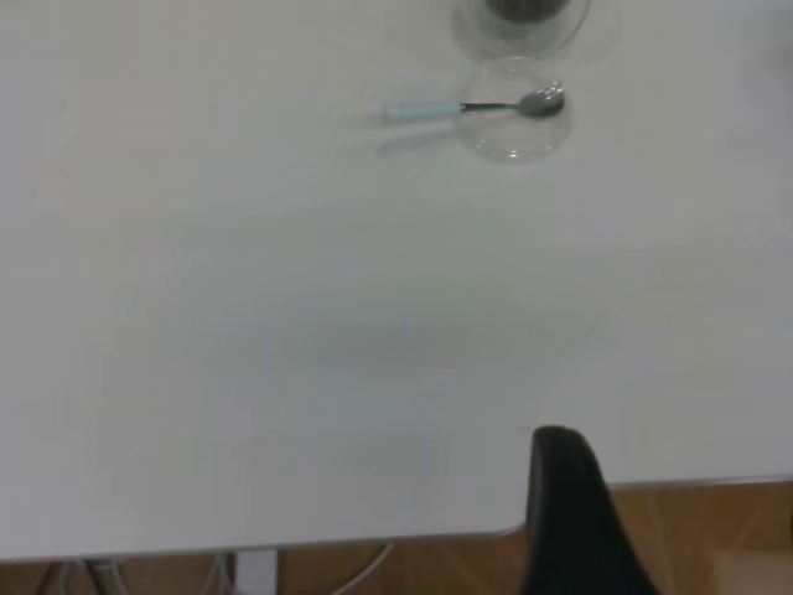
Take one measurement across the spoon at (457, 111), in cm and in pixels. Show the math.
True size: about 13.4 cm
Edge pixels: (389, 120), (564, 98)
Apparent size = sqrt((564 - 389)^2 + (120 - 98)^2) = 176 px
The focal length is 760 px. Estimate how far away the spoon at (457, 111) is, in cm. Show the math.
Depth = focal length * true size / apparent size = 760 * 13.4 / 176 = 57.9 cm
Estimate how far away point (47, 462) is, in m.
0.46
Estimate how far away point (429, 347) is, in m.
0.49
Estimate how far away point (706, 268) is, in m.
0.52
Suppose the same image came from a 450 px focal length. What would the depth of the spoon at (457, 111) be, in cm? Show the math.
Depth = focal length * true size / apparent size = 450 * 13.4 / 176 = 34.3 cm
